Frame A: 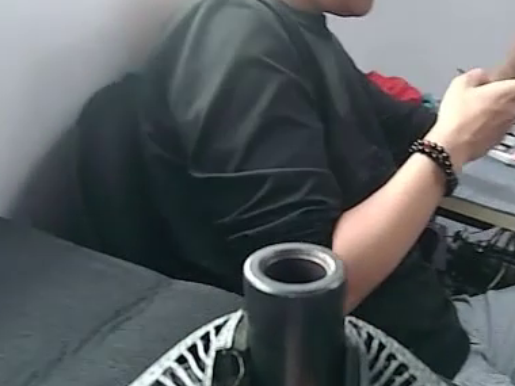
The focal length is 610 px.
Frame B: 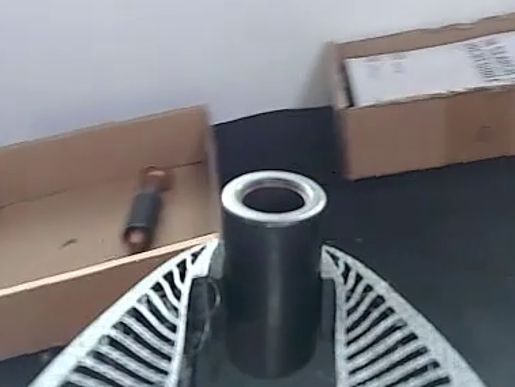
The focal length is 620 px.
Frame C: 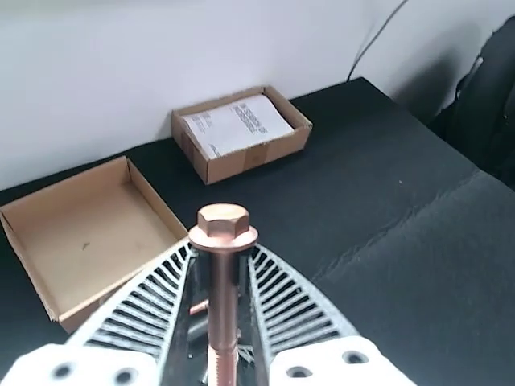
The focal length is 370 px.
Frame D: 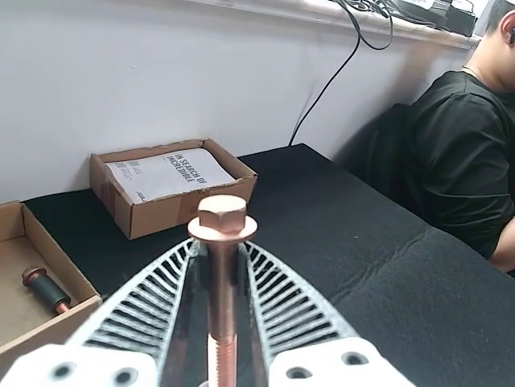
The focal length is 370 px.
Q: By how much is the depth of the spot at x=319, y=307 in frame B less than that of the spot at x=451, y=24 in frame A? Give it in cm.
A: 190.8 cm
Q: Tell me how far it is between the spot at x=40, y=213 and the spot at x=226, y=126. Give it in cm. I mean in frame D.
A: 28.4 cm
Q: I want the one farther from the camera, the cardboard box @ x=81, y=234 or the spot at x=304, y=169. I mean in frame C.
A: The spot at x=304, y=169
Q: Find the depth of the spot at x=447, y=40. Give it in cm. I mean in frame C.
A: 83.1 cm
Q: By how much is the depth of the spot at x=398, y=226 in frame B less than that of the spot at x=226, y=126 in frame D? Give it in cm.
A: 21.8 cm
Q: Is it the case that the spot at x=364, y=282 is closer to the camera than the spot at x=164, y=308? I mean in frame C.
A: No
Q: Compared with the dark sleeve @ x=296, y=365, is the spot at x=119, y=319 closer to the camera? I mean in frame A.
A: No
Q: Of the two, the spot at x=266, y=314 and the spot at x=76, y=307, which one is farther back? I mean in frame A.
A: The spot at x=76, y=307
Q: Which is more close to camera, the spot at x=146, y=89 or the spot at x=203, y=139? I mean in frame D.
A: The spot at x=146, y=89
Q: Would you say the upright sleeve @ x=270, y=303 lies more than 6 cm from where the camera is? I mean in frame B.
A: Yes
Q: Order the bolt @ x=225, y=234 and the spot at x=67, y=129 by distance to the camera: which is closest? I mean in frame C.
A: The bolt @ x=225, y=234
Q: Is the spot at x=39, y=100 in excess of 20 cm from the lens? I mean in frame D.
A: Yes
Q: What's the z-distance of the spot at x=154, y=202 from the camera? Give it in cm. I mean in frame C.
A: 46.4 cm
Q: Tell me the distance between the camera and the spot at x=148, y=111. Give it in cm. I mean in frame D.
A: 46.4 cm
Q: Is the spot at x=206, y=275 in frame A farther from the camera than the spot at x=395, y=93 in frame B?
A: Yes
